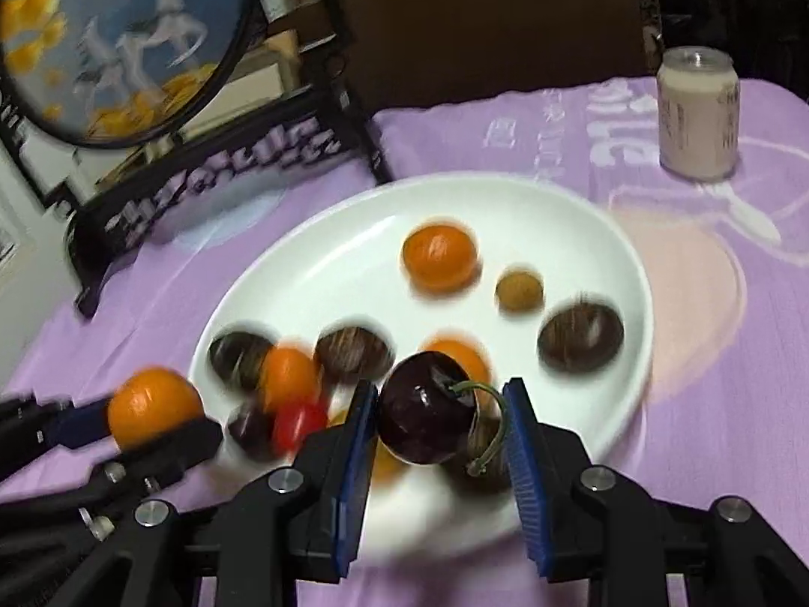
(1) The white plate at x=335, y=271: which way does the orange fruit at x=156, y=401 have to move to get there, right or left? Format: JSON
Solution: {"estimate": "right"}
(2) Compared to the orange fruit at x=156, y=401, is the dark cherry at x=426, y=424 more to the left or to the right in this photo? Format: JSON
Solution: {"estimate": "right"}
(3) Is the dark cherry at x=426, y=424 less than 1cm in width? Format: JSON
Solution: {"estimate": false}
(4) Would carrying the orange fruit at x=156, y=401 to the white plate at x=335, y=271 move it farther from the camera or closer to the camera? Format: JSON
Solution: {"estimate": "farther"}
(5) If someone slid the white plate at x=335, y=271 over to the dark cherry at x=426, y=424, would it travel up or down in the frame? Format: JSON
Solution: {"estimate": "down"}
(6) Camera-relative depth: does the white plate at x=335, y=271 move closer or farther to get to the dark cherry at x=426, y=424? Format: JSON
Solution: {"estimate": "closer"}
